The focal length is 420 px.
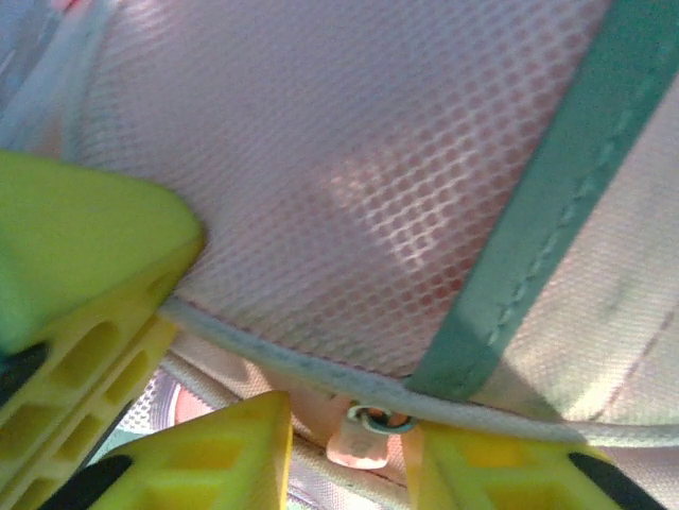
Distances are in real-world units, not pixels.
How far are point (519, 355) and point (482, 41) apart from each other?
4.8 cm

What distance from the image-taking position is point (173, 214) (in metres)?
0.072

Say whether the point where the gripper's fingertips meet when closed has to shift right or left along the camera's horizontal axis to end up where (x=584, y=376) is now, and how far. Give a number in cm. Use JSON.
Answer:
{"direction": "right", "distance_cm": 3.8}

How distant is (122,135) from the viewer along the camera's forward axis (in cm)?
8.0

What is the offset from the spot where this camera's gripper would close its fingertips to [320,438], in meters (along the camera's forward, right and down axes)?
(-0.004, -0.006, 0.004)

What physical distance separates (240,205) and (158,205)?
14 millimetres

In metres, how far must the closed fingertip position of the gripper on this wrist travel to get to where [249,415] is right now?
0.025

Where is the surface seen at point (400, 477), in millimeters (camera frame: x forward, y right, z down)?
(91, 13, 48)

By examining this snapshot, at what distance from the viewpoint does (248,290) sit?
0.069 metres

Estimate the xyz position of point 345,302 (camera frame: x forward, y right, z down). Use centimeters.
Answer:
(6.7, 0.1, 0.7)

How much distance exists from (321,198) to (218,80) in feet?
0.101

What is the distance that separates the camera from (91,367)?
60mm

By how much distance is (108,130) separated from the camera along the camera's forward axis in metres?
0.081

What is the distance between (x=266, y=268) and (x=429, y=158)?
0.101 feet

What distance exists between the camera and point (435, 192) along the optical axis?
62mm

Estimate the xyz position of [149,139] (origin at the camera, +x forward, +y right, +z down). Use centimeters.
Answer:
(7.9, -3.7, -2.3)

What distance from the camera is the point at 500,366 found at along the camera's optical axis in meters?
0.064

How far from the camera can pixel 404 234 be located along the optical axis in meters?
0.064

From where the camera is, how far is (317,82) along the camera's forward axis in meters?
0.069

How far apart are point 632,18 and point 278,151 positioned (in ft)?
0.169

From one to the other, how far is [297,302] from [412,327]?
19 millimetres
